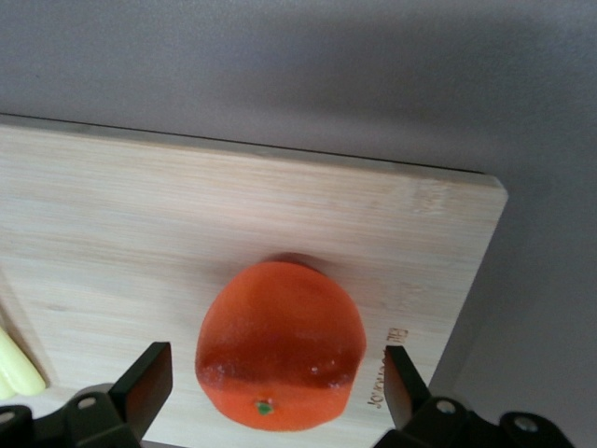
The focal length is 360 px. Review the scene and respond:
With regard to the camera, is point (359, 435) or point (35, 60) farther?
point (359, 435)

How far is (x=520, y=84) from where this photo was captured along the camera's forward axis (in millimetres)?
139

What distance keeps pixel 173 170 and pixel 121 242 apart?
53mm

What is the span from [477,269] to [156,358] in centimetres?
14.4

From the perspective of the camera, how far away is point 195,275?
7.37 inches

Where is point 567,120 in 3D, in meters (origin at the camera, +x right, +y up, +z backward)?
(0.107, 0.043, -0.144)

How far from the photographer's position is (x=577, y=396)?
0.222m

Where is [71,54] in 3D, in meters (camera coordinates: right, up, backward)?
(-0.097, 0.073, -0.150)

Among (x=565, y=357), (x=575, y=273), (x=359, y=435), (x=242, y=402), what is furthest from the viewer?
(x=359, y=435)

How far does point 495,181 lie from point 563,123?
0.110 ft

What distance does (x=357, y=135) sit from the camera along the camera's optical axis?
156 millimetres

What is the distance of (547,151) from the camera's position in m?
0.151

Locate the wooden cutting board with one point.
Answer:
[140,224]

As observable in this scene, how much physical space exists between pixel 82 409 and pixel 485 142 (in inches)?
6.79

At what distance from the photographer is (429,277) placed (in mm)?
172

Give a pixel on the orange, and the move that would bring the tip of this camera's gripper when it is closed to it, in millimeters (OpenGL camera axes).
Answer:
(280,346), offset (2, 18, 30)

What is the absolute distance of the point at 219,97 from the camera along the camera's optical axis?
15.3 cm

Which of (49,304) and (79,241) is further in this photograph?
(49,304)

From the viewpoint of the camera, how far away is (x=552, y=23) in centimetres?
12.9
